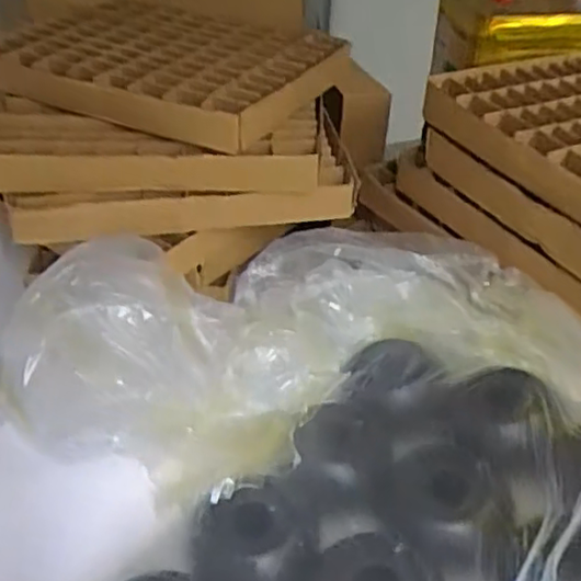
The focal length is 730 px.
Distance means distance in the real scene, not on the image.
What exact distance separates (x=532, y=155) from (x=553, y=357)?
0.784 ft

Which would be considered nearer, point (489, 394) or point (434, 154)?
point (489, 394)

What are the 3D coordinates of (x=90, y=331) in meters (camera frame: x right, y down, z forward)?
(-0.221, 0.045, 0.805)

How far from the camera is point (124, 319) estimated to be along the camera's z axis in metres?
0.814

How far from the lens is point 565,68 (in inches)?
41.33

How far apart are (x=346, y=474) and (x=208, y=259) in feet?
1.374

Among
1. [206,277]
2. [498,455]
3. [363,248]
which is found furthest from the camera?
[206,277]

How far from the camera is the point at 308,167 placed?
37.97 inches

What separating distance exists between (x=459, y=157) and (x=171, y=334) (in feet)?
1.493

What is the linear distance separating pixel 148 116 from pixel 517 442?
60.8 cm

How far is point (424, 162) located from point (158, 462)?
0.566m

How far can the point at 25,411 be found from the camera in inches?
30.98

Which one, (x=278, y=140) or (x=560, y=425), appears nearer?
(x=560, y=425)

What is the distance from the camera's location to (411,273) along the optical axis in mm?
916

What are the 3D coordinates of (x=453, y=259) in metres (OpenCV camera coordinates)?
(0.208, -0.040, 0.933)

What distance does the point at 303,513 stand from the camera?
2.264 feet

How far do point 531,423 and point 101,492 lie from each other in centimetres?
49.8

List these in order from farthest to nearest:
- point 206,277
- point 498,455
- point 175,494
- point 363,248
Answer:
point 206,277, point 363,248, point 175,494, point 498,455

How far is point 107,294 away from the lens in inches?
32.15

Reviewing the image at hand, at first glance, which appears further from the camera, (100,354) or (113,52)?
(113,52)

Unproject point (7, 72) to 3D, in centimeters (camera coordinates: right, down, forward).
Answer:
(-40.5, -31.1, 104.3)

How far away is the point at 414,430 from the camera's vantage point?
0.781 meters

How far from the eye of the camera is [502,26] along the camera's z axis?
51.74 inches
